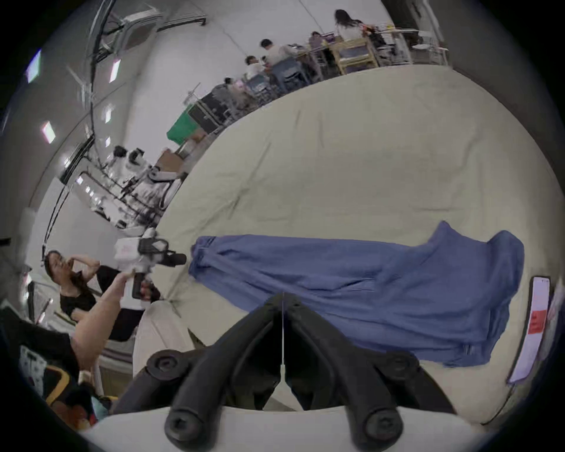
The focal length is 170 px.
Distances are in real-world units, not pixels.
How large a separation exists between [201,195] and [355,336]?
0.797 m

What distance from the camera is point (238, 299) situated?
1.032 feet

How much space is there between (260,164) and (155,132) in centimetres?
972.6

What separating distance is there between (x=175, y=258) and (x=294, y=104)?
94.8cm

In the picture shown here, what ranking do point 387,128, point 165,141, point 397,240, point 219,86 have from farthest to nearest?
point 165,141 → point 219,86 → point 387,128 → point 397,240

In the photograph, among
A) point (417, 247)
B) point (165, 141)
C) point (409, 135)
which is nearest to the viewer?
point (417, 247)

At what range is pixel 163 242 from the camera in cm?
36.4

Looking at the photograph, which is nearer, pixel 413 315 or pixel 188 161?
pixel 413 315

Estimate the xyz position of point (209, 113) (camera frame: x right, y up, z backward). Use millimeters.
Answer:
(-2241, 3496, -4116)

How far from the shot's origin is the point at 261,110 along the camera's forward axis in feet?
3.640

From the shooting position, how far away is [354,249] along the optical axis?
0.245 meters

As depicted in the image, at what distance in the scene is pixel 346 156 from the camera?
14.25 inches

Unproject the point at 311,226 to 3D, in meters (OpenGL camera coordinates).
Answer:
(0.056, 0.000, -0.316)

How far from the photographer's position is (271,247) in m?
0.323

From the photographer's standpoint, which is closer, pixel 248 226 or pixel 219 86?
pixel 248 226

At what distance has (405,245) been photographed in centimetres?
20.4

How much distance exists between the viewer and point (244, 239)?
0.377 m

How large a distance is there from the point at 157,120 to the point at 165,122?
20.63 inches

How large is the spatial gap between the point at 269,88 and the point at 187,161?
14.184ft

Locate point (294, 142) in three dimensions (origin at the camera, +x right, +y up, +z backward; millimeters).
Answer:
(41, 282, -520)

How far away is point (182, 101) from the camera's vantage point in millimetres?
5548

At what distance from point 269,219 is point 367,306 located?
0.273 m

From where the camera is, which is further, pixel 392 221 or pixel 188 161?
pixel 188 161
